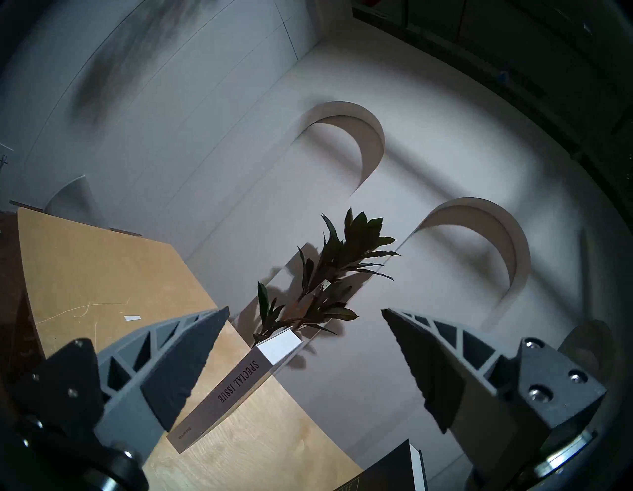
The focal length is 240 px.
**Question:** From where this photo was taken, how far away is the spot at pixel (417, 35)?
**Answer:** 1.79 meters from the camera.

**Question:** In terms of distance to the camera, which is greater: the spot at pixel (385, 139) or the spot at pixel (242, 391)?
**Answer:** The spot at pixel (385, 139) is more distant.

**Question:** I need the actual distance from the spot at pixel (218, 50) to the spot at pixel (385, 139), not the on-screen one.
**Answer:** approx 1.34 meters

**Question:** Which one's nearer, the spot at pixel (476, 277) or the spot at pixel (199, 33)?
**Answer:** The spot at pixel (199, 33) sits closer.

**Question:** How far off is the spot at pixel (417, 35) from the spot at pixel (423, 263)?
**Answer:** 1.98 meters or so.

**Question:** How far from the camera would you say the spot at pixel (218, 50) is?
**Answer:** 1.45 meters, roughly.

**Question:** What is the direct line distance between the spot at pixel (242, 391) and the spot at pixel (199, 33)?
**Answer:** roughly 1.90 meters

